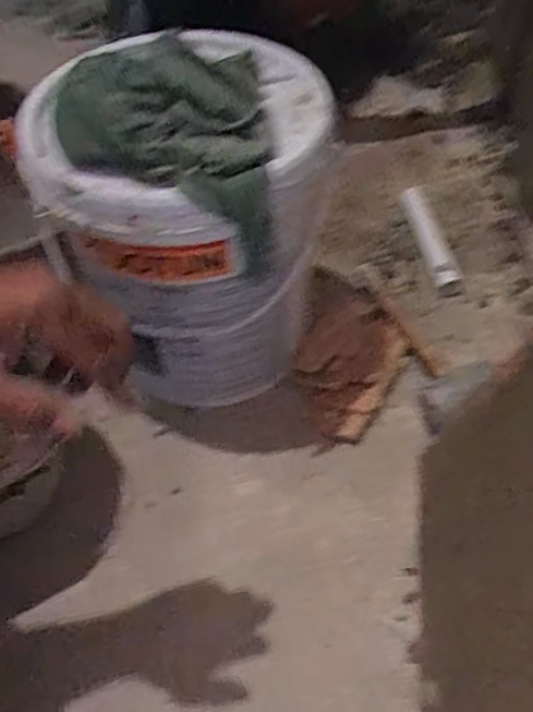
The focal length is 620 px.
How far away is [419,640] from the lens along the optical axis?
0.606m

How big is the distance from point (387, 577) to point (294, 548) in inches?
4.16

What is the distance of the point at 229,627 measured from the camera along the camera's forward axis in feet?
2.103

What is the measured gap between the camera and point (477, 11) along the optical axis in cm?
126.1

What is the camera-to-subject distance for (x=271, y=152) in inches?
22.74

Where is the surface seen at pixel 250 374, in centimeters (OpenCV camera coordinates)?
(-2.0, 2.3, 78.3)

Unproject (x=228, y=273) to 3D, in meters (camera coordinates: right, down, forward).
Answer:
(-0.038, -0.083, 0.630)

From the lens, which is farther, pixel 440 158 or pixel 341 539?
pixel 440 158

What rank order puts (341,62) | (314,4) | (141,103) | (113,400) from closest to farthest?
(141,103) → (113,400) → (314,4) → (341,62)

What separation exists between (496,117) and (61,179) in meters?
0.898

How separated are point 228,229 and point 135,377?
0.280m

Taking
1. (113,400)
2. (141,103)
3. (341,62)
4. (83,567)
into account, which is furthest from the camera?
(341,62)

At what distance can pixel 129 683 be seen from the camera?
2.013 feet

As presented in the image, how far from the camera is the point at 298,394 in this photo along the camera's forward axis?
2.656ft

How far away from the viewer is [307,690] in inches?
23.43

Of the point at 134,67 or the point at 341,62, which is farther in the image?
the point at 341,62

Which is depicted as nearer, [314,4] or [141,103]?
[141,103]

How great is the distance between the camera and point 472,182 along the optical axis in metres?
1.137

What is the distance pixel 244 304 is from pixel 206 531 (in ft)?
0.866

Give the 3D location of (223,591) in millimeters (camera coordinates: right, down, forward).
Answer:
(-46, 255, 667)

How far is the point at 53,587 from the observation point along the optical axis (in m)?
0.688

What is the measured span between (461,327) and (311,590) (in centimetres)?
44.0

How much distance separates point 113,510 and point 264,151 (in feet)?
1.436
